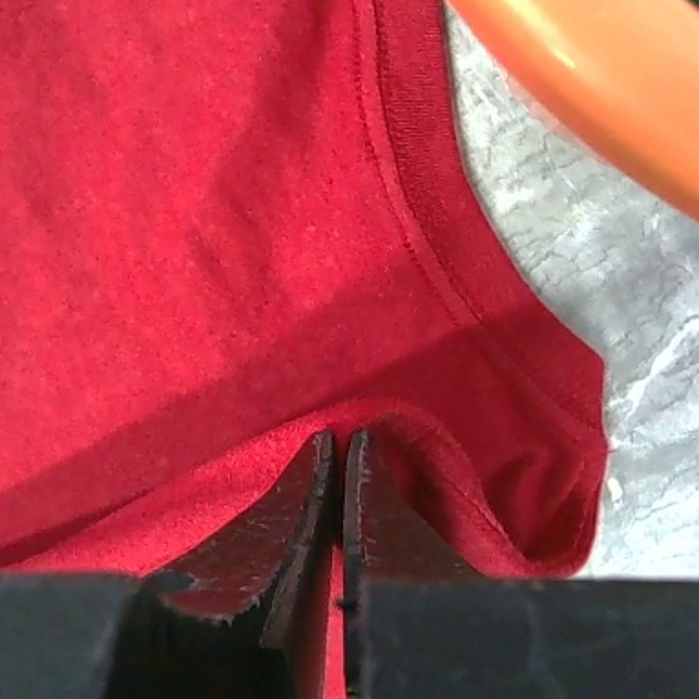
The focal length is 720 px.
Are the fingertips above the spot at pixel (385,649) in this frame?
yes
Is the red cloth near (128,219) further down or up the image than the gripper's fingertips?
up
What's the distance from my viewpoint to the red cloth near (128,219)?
0.226 m
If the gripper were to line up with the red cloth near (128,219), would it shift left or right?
left
